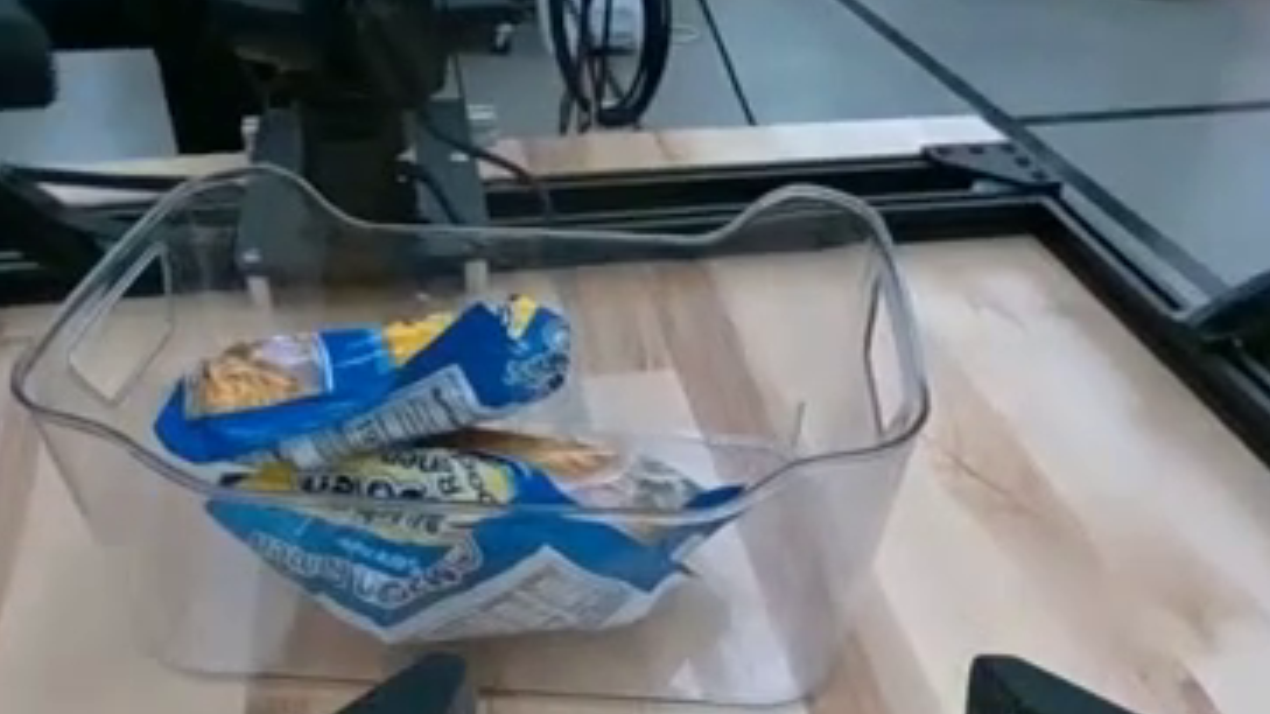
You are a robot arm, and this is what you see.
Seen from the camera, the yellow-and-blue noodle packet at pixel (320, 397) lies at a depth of 34.8 cm.
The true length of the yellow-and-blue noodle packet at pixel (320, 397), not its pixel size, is 12.9 cm.
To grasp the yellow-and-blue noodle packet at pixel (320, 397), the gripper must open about 3.9 cm.
